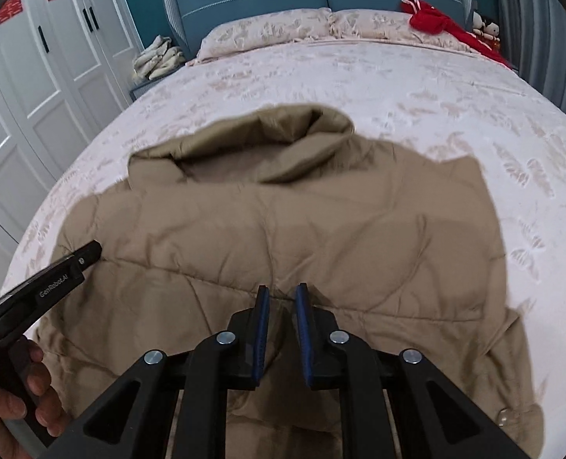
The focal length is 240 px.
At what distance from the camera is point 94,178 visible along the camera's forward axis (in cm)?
37.4

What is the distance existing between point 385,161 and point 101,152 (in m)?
0.636

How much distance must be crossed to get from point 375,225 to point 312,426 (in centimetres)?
11.2

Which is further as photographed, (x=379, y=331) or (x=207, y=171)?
(x=207, y=171)

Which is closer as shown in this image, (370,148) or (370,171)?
(370,171)

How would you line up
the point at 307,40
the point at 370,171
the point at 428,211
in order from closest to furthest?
the point at 428,211, the point at 370,171, the point at 307,40

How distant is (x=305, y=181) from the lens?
182 millimetres

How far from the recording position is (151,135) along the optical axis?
42.1 cm

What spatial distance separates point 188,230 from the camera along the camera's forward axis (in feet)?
0.472

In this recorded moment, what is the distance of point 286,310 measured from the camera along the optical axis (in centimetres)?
11.6

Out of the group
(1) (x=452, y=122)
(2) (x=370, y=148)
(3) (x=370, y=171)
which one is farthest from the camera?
(1) (x=452, y=122)

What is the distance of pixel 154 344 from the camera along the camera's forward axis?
11.3cm

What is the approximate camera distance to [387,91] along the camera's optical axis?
35.2 centimetres

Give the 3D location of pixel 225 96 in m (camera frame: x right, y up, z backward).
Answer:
(-0.127, 0.298, -0.463)

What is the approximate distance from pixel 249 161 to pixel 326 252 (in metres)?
0.153

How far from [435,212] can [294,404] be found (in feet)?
0.448

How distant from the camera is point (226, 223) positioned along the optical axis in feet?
0.467

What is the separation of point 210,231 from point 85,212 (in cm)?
18.9

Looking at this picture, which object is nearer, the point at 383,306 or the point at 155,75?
the point at 383,306

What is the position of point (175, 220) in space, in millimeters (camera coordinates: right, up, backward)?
(-73, 6, -152)

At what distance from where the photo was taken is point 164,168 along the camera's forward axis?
23.4cm

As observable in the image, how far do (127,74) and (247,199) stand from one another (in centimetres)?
189.1

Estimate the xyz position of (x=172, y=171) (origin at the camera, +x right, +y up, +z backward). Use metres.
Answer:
(-0.118, 0.062, -0.230)
